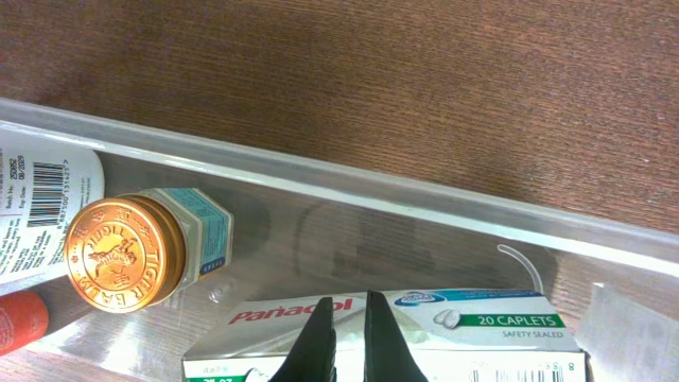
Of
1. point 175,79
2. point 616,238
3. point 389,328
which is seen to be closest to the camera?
point 389,328

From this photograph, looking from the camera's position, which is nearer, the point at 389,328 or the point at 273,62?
the point at 389,328

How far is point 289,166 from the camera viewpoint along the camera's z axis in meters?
0.16

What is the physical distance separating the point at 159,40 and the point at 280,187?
0.10 meters

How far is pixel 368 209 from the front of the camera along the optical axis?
0.16m

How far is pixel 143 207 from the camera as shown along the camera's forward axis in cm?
11.2

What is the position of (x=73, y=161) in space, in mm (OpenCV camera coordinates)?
(-114, -12, 148)

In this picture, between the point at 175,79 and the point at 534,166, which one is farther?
the point at 175,79

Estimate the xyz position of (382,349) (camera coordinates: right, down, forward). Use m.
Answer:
(0.009, 0.030, 0.065)

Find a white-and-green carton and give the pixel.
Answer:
(477, 329)

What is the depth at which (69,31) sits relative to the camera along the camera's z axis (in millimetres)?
176

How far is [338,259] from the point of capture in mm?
160

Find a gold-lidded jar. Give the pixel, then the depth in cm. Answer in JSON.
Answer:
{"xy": [125, 253], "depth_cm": 11.3}

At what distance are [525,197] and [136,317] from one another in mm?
196

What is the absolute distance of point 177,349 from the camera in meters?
0.17

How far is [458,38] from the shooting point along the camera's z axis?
0.15m

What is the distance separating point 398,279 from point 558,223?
0.07 metres

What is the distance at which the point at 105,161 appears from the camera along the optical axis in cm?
17.4

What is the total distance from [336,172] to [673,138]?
141 mm
